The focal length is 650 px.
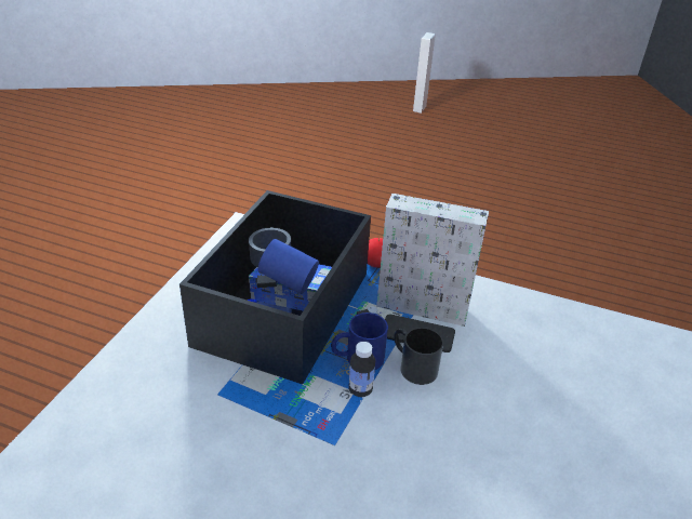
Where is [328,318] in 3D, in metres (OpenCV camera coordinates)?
(-0.037, 0.121, 1.342)

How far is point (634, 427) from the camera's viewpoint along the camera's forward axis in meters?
1.240

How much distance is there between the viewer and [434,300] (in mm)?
1421

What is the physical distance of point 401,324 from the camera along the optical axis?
1.424 meters

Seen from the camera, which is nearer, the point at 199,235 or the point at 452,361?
the point at 452,361

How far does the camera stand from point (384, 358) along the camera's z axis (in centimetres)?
133.9

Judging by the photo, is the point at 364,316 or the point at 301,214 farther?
the point at 301,214

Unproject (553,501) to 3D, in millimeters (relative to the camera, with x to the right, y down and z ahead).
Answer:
(350, 409, 1108)

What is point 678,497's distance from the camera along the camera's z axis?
44.25 inches

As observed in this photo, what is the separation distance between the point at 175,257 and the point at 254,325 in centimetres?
146.1

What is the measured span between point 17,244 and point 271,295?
1702mm

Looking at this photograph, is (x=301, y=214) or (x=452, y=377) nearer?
(x=452, y=377)

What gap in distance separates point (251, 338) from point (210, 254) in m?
0.200

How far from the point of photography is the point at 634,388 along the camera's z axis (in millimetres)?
1319

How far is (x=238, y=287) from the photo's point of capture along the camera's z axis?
1.493 meters

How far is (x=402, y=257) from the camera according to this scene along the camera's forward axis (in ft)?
4.525

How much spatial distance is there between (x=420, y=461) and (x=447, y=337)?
0.317 meters
